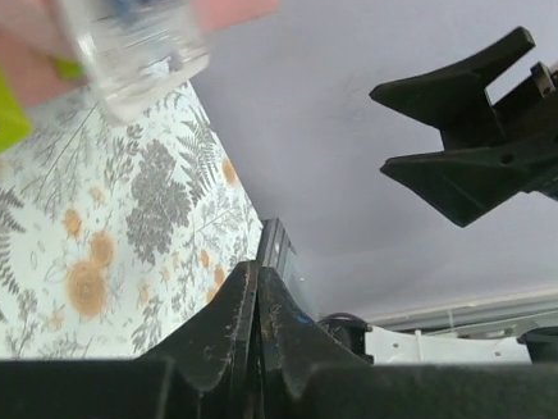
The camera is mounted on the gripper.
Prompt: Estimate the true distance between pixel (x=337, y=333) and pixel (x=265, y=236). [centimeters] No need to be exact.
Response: 25 cm

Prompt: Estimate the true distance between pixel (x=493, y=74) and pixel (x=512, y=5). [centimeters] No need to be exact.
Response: 30 cm

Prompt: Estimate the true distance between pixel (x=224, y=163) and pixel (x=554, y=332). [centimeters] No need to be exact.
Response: 48 cm

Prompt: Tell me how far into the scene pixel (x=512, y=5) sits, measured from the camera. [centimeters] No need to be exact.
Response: 63 cm

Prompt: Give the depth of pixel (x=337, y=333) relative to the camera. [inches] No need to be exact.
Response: 25 in

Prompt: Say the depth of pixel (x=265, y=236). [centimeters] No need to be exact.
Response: 83 cm

